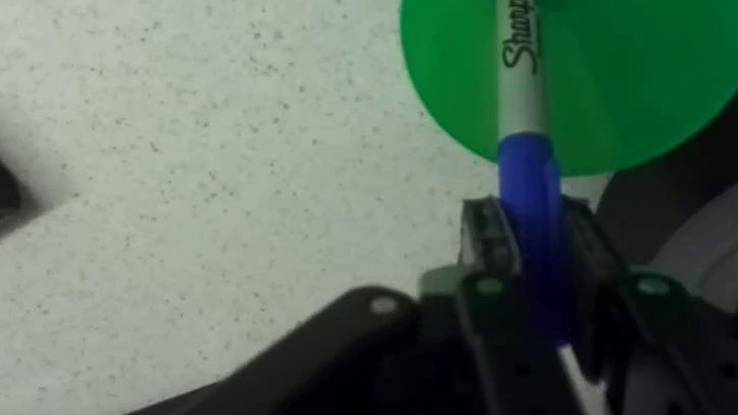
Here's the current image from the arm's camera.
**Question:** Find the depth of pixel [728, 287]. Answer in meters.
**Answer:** 0.272 metres

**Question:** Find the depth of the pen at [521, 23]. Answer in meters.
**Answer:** 0.177 metres

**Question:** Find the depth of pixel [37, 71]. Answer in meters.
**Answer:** 0.253 metres

